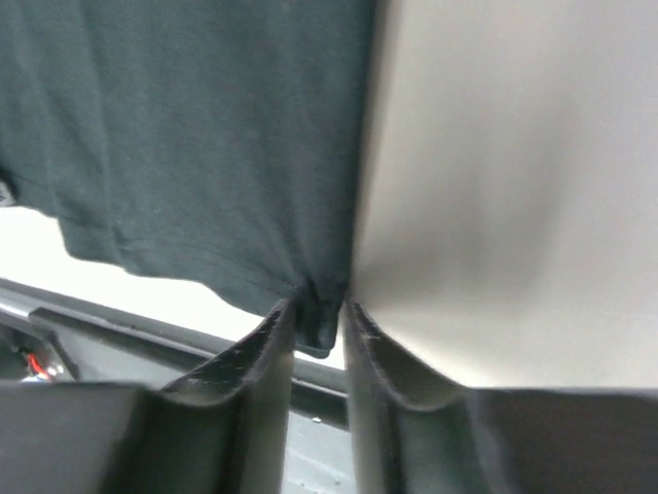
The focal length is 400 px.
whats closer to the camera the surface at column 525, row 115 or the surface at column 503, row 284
The surface at column 525, row 115
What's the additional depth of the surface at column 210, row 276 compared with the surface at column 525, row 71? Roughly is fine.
0.09 m
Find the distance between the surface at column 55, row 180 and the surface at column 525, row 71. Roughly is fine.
0.22 m
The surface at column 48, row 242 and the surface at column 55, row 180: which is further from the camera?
The surface at column 48, row 242
